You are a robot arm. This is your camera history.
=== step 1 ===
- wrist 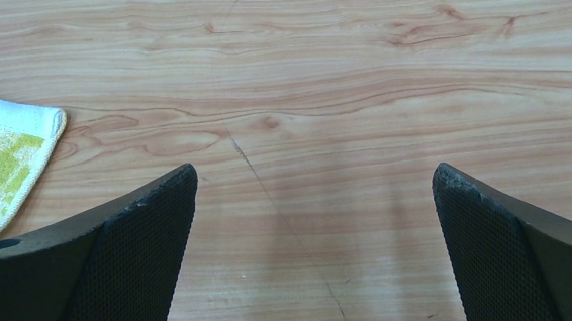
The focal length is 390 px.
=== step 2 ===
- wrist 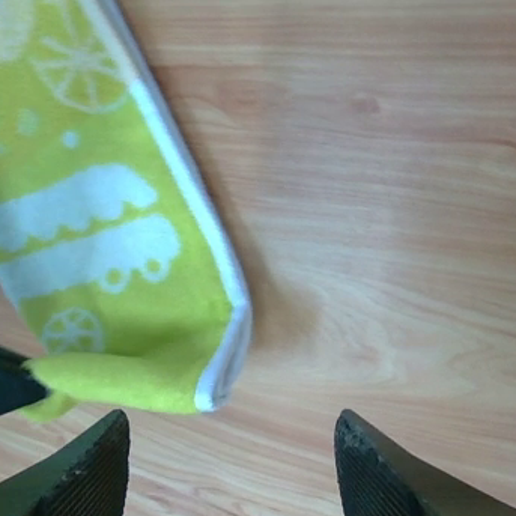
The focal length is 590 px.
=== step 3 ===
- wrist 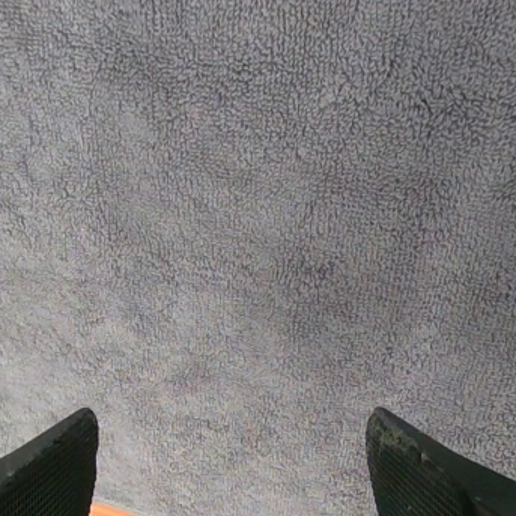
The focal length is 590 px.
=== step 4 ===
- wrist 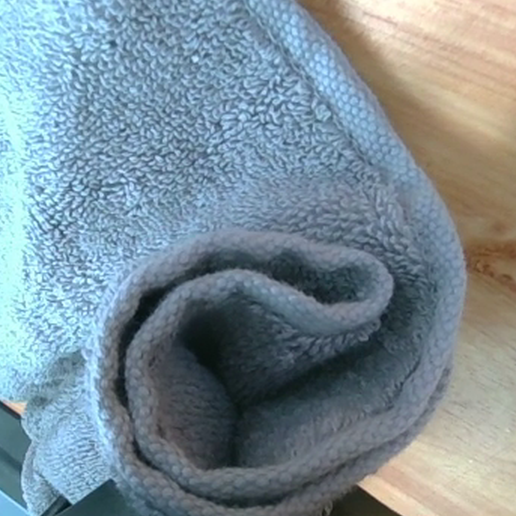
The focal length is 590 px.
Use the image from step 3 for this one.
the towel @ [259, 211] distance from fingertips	6.2 cm
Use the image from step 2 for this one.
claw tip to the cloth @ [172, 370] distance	8.0 cm
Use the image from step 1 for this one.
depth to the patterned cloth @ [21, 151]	22.1 cm
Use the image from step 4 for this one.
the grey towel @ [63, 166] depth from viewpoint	11.9 cm
